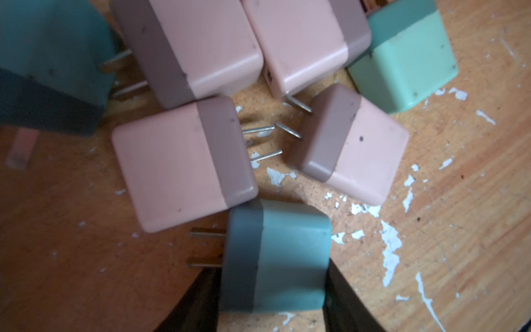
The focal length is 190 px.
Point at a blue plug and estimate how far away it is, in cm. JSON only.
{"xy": [275, 259], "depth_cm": 7.4}
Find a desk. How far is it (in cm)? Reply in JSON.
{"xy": [460, 230], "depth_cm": 12.7}
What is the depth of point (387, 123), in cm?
8.3
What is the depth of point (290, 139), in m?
0.102
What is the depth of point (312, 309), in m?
0.077
